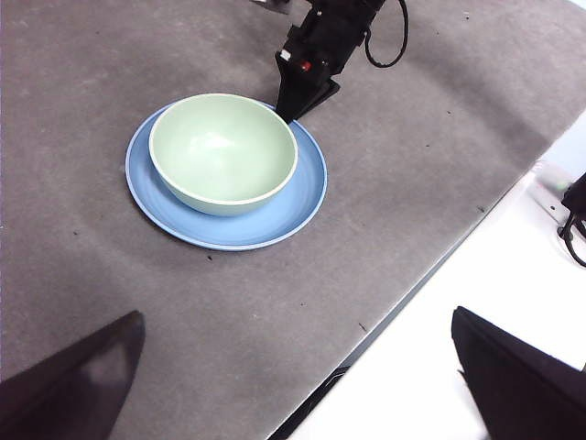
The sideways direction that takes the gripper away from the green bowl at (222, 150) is right.
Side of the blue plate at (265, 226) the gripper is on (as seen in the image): right
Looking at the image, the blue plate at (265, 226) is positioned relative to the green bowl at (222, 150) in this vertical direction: down.
